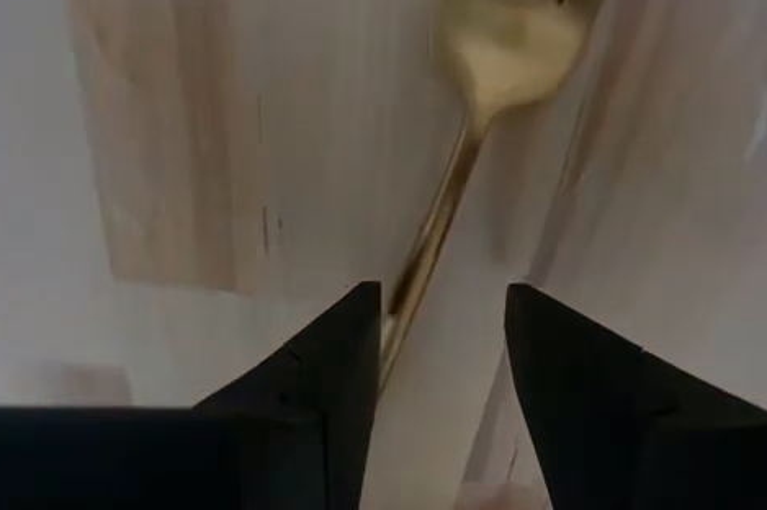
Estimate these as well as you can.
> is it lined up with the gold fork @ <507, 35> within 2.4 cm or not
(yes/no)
No.
